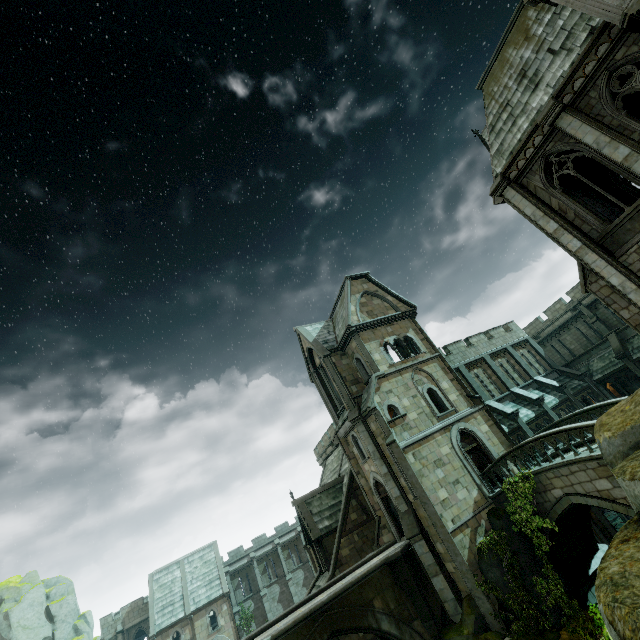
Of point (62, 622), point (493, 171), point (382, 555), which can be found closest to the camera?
point (493, 171)

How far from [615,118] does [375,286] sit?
659 inches

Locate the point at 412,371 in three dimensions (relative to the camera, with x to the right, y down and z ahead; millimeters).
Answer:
(6549, 3646, 22656)

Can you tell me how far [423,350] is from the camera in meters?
24.1

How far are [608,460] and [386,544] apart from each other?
18.3 m

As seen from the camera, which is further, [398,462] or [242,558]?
[242,558]

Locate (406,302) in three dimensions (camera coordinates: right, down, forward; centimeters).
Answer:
(703, -142, 2602)

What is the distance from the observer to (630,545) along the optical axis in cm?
496

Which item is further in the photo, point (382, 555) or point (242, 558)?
point (242, 558)

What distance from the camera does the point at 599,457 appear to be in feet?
41.3

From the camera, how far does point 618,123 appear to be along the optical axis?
12383mm

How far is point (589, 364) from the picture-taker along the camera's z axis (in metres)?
28.2

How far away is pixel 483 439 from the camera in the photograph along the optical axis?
20.3 metres

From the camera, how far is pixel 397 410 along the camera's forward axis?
20.6 meters

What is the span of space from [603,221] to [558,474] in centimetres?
1120

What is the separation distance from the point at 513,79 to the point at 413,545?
25.2 meters

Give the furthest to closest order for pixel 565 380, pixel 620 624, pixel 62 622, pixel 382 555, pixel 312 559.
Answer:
pixel 62 622 → pixel 312 559 → pixel 565 380 → pixel 382 555 → pixel 620 624

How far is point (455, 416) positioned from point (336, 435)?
8.88m

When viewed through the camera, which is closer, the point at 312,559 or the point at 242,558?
the point at 312,559

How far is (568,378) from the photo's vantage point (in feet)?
92.9

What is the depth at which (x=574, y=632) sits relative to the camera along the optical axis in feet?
44.3

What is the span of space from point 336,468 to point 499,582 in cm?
1947

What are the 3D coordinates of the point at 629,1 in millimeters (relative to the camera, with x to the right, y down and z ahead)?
(10103, -10396, 10445)
